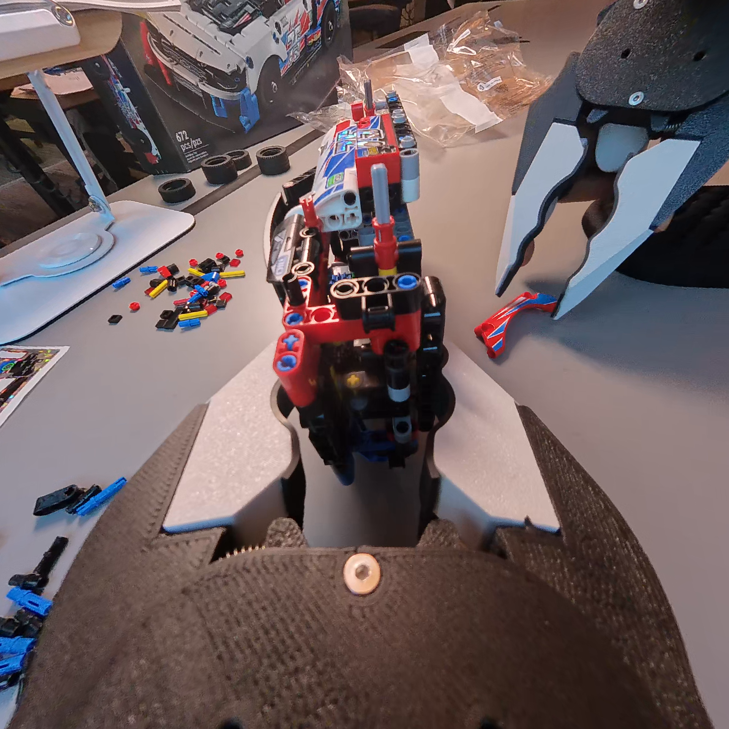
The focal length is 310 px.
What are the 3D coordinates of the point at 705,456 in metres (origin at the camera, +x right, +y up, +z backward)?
(0.176, -0.048, -0.158)

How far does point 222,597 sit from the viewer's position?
0.047 metres

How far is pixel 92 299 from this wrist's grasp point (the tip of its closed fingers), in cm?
29.4

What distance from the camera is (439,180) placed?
1.236 ft

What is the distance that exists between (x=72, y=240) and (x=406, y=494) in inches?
17.06

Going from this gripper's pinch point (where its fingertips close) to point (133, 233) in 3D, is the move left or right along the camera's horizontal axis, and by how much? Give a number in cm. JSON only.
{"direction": "left", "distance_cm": 26.5}

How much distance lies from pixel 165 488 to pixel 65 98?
1.852 m

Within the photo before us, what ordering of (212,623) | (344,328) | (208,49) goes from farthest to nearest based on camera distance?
(208,49) > (344,328) > (212,623)

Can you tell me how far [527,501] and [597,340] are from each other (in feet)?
0.643

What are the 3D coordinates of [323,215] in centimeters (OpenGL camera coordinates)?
(-1.6, 5.7, -11.8)

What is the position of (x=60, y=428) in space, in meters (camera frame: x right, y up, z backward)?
(-0.201, -0.042, -0.202)

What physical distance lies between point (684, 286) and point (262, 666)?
33.5 cm

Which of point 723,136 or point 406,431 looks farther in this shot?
point 723,136

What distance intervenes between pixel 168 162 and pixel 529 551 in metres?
0.609

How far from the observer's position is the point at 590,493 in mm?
67

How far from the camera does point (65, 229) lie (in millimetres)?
370

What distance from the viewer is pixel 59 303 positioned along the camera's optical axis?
28.1 centimetres

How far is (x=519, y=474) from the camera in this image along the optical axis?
0.071 meters

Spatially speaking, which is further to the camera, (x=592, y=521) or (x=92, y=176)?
(x=92, y=176)

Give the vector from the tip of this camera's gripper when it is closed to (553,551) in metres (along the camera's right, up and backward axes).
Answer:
(0.035, -0.049, 0.096)

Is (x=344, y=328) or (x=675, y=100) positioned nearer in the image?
(x=344, y=328)

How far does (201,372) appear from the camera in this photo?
0.223 metres

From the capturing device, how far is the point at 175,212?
1.239ft

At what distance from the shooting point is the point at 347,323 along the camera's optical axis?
86 mm

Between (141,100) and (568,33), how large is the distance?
0.876 meters

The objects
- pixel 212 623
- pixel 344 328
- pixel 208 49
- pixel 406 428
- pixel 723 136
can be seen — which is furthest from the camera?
pixel 208 49

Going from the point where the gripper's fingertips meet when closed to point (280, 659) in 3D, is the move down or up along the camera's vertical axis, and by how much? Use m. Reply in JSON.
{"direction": "down", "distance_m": 0.054}
